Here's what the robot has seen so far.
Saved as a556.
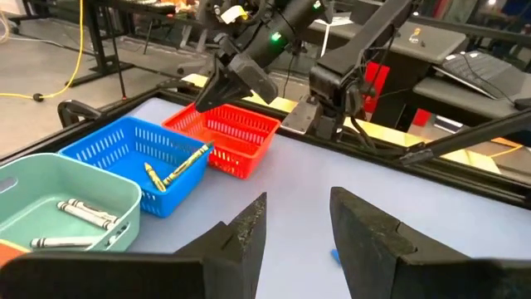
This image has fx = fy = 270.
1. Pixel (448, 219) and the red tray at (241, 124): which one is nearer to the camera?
pixel (448, 219)
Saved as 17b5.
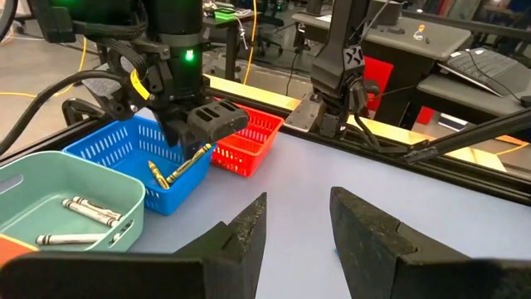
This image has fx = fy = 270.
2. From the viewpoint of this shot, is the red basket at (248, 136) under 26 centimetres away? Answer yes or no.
No
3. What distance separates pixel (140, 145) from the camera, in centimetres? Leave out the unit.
41.7
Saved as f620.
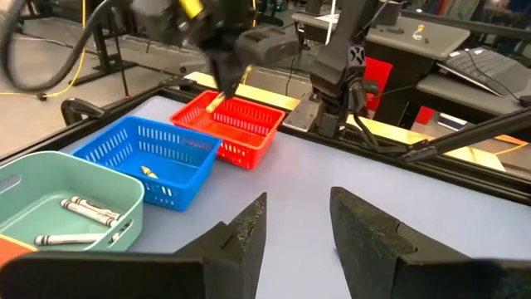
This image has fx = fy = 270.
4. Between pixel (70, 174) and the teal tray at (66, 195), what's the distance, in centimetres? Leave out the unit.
3.0
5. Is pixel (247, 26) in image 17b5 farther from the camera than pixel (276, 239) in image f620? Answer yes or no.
Yes
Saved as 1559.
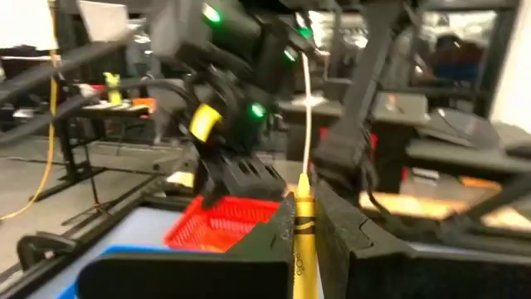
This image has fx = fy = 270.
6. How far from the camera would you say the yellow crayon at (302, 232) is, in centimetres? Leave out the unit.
9.2
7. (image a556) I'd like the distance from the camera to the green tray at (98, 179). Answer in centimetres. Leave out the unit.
30.2
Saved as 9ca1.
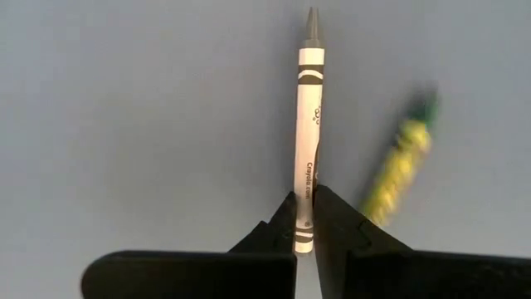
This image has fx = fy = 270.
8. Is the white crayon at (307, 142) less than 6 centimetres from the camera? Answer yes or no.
No
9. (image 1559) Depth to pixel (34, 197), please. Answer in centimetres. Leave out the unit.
213.8
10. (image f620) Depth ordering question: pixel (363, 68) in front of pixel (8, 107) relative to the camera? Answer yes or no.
Yes
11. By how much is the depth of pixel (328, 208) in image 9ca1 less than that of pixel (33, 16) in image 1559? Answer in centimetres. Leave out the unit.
172.6
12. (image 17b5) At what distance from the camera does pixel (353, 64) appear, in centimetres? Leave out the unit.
40.4
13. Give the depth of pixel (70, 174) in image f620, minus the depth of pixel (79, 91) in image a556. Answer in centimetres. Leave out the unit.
-196.7
